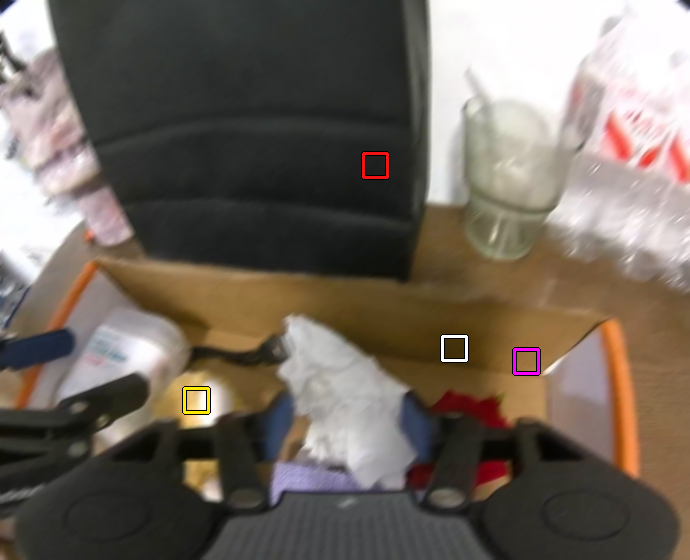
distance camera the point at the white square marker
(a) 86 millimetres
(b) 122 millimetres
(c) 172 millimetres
c
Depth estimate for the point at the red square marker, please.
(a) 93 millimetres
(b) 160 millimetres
b
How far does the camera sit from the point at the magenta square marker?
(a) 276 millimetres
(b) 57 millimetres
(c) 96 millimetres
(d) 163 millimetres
d
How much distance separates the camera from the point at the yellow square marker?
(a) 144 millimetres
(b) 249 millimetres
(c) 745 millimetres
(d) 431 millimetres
a
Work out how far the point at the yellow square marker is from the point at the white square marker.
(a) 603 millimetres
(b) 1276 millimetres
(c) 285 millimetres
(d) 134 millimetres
d
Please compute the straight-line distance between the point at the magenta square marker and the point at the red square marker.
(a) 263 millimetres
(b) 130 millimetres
b
